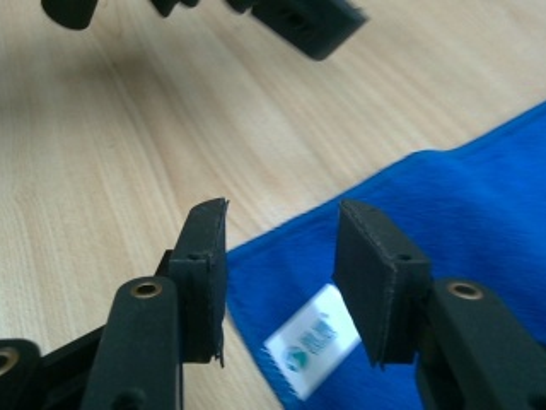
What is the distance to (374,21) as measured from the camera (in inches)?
9.53

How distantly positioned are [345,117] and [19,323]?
0.17 metres

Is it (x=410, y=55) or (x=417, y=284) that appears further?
(x=410, y=55)

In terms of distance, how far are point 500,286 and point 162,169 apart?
14.5 cm

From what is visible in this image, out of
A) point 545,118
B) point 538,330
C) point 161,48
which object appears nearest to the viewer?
point 538,330

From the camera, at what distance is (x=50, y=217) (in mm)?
156

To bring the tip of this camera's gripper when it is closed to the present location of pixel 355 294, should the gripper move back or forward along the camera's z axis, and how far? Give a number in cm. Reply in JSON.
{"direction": "back", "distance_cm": 2.3}

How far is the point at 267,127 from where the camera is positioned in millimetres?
189

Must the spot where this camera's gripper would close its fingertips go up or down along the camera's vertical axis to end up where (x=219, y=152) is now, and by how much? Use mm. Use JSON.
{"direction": "up", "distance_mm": 32}

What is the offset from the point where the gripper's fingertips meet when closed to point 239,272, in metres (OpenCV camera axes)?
(-0.015, 0.020, 0.031)

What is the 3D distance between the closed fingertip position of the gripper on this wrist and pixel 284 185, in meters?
0.06

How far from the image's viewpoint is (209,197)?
0.540ft

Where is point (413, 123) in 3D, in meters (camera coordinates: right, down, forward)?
(0.071, -0.041, 0.193)

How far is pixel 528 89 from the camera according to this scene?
0.687ft

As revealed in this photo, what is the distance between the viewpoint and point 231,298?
0.14 metres

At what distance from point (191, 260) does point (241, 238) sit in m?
0.08

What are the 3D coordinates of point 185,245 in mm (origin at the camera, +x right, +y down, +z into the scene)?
(-18, 8, 76)

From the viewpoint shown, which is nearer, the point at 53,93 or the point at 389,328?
the point at 389,328

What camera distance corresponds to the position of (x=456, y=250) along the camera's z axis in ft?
0.47

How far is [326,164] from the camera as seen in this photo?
0.580ft

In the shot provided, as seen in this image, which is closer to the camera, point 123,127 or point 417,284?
point 417,284

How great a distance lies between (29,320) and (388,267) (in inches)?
5.16

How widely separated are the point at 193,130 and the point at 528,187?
0.513 ft

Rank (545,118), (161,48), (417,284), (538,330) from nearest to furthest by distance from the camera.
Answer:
1. (417,284)
2. (538,330)
3. (545,118)
4. (161,48)

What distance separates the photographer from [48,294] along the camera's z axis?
0.452 ft

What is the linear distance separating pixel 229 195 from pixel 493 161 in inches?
4.85

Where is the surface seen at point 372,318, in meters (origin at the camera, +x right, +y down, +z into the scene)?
(0.021, 0.024, 0.081)
